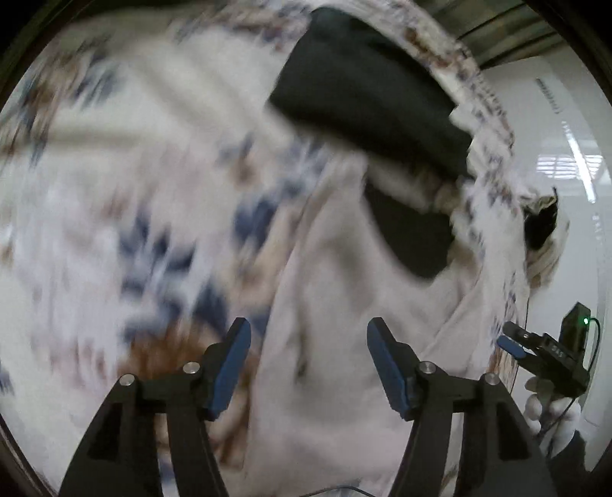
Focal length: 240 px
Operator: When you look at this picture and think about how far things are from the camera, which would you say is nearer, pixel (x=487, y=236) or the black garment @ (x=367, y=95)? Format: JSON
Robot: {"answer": "black garment @ (x=367, y=95)"}
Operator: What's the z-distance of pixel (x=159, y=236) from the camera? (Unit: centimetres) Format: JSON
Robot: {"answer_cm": 13.9}
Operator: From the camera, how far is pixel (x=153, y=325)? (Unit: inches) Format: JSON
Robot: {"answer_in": 5.2}
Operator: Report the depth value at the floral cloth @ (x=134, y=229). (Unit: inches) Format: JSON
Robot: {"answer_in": 5.1}
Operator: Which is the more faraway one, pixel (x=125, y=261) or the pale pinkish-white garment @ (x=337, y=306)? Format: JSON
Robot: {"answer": "pale pinkish-white garment @ (x=337, y=306)"}
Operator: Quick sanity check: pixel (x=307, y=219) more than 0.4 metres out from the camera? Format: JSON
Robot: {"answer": false}
